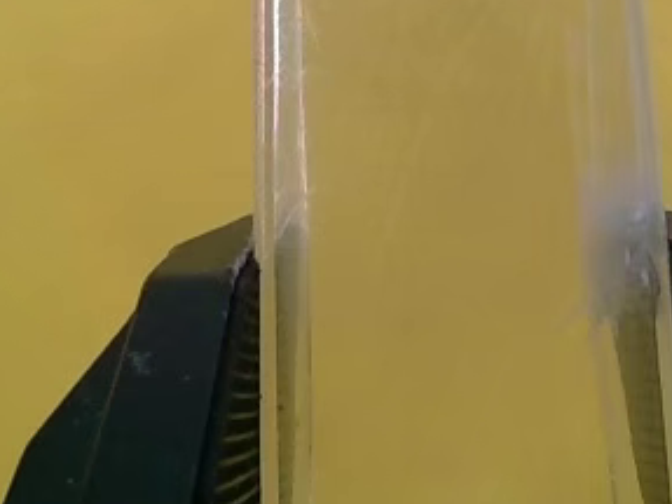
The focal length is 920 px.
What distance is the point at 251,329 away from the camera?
77mm

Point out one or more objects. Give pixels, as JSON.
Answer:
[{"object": "clear cover", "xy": [455, 233]}]

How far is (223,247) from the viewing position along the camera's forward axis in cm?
8.2

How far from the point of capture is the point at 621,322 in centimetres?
9.3

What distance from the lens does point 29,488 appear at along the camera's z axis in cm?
6.3
